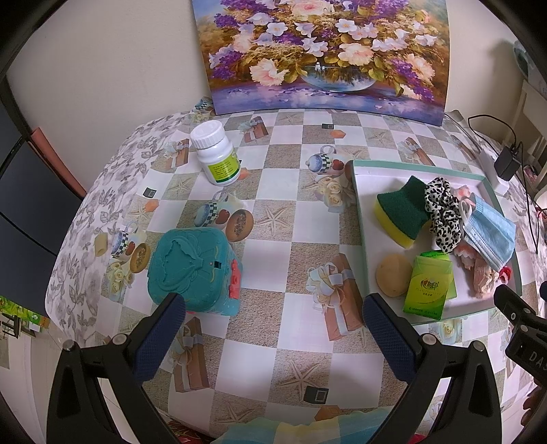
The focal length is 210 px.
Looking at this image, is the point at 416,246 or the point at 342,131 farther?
the point at 342,131

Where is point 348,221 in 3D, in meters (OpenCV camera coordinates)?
(0.104, -0.018, 0.273)

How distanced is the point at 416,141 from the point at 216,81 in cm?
48.4

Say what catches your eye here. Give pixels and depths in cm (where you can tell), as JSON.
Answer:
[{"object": "checked tablecloth", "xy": [274, 239], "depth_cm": 27.9}, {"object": "bottle", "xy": [217, 154], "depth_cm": 27.8}, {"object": "flower painting", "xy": [324, 51]}, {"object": "teal box", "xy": [195, 270], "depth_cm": 17.5}]

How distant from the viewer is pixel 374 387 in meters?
0.166

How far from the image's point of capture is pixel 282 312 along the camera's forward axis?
0.231m

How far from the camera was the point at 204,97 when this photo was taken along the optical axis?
0.508 meters

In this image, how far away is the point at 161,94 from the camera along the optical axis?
499 mm

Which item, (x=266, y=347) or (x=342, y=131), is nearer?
(x=266, y=347)

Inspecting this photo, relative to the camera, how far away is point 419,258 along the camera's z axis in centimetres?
19.0

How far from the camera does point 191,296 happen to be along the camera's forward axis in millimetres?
165

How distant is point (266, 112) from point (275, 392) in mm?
538

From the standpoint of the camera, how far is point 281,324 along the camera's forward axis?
0.734ft

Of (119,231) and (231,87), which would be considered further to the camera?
(231,87)

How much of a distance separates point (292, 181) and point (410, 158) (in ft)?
0.762

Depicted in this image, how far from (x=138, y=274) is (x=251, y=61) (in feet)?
1.630

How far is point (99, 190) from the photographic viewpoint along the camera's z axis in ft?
1.437

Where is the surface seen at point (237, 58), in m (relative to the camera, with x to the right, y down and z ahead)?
(-0.082, -0.410, 0.356)
